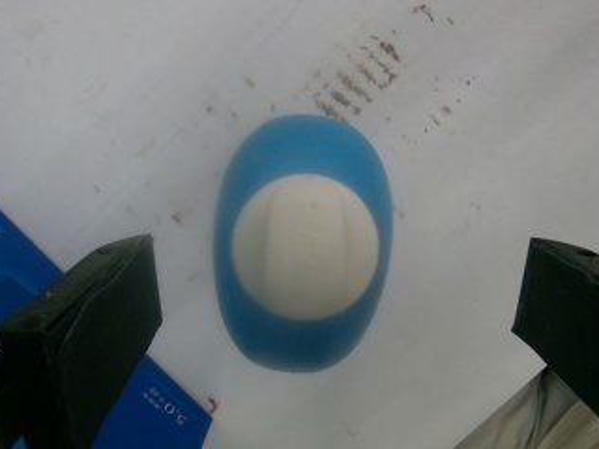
Please report the distance between the lens and the bottle located at column 302, row 242.
[a] 0.083 m
[b] 0.116 m
[a]

Is the point at column 249, row 118 at less than 0.2 m from the camera?
[a] Yes
[b] No
[b]

Check whether the distance from the camera to the point at column 480, row 193 is below 0.5 m.
[a] No
[b] Yes
[b]

